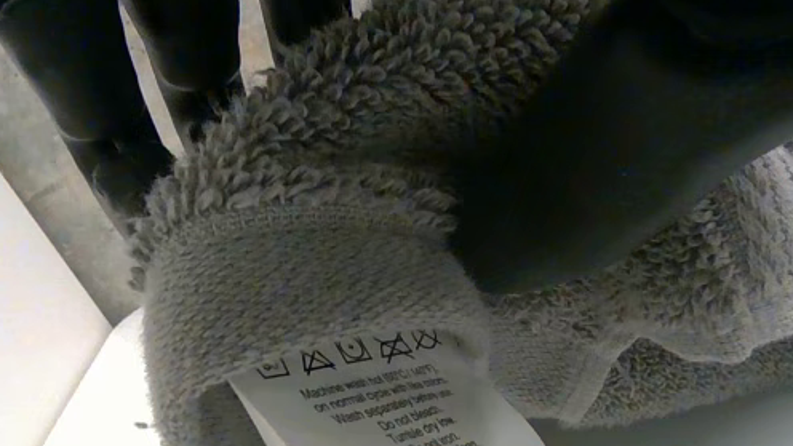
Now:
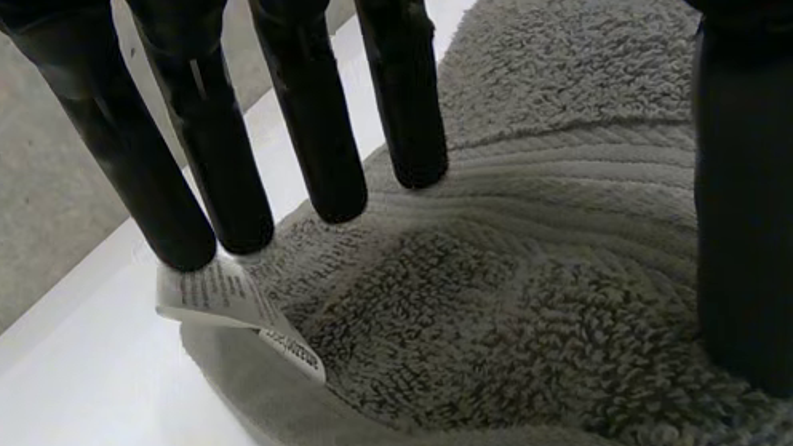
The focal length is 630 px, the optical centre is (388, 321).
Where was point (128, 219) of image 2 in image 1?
hidden
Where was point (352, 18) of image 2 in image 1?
hidden
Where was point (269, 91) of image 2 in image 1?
hidden
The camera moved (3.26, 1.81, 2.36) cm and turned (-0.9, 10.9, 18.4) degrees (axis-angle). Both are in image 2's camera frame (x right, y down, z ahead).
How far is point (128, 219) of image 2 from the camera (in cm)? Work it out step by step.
In image 1: hidden, so can't triangulate
Depth by eye: about 57.8 cm
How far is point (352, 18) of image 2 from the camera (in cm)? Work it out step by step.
In image 1: hidden, so can't triangulate
Depth by eye: about 60.3 cm
